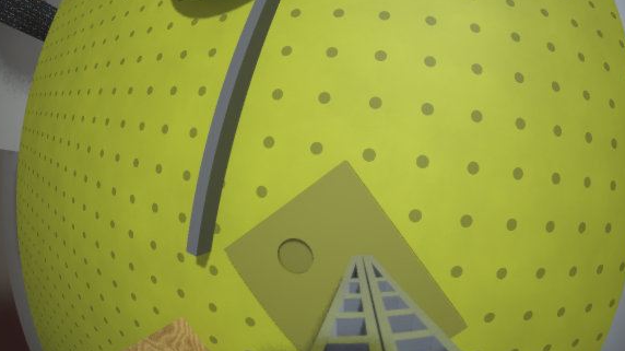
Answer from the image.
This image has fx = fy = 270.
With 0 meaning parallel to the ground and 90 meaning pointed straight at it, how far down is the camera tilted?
about 76 deg

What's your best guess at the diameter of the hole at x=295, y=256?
about 22 mm

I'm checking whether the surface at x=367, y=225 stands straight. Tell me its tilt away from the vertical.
about 90 deg

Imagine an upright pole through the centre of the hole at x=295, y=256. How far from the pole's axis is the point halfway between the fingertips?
about 41 mm

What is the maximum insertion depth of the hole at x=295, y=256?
about 4 mm

